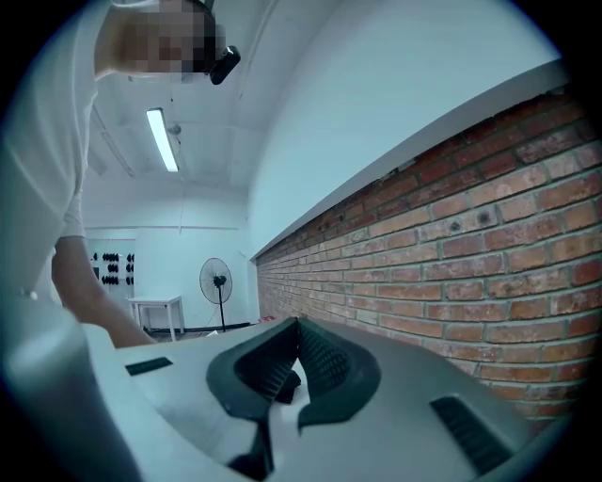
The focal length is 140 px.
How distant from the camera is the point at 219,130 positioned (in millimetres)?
1672

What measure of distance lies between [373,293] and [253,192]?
7.951ft

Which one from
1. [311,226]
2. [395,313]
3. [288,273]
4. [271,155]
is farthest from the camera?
[271,155]

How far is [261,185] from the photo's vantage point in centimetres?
180.5

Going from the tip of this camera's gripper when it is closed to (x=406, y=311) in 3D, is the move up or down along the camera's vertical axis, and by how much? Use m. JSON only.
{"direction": "down", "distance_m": 0.170}

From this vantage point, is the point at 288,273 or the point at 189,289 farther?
the point at 189,289

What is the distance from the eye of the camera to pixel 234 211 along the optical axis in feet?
9.78

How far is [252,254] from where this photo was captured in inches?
91.70

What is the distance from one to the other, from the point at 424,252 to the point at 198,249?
3.21 metres

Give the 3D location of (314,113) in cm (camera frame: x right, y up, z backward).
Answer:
(8.3, 75.1, -65.1)

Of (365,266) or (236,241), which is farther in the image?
(236,241)

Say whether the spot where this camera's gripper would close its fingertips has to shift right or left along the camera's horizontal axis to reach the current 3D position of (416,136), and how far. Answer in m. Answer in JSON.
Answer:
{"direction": "right", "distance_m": 0.303}

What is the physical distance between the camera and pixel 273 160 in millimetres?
1349

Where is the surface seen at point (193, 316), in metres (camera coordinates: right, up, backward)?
(-2.020, -1.383, -2.142)

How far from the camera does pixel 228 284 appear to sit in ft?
8.29

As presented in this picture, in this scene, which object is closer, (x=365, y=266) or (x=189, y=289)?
(x=365, y=266)

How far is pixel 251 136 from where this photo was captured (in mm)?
1848

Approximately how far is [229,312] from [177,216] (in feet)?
7.28

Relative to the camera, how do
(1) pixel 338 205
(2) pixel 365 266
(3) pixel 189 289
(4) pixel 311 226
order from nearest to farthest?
(2) pixel 365 266, (1) pixel 338 205, (4) pixel 311 226, (3) pixel 189 289

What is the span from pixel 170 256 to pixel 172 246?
0.21 metres

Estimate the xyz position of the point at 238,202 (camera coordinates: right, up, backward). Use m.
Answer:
(-1.423, 0.937, -3.060)

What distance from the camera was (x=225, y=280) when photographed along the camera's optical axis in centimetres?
230.5

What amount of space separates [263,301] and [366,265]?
2.03 meters

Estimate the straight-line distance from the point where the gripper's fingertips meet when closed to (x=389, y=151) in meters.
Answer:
0.45

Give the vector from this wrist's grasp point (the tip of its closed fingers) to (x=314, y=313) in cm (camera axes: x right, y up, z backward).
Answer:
(10.0, -40.4, -76.0)

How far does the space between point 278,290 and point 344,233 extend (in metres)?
1.10

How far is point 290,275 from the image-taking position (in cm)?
123.2
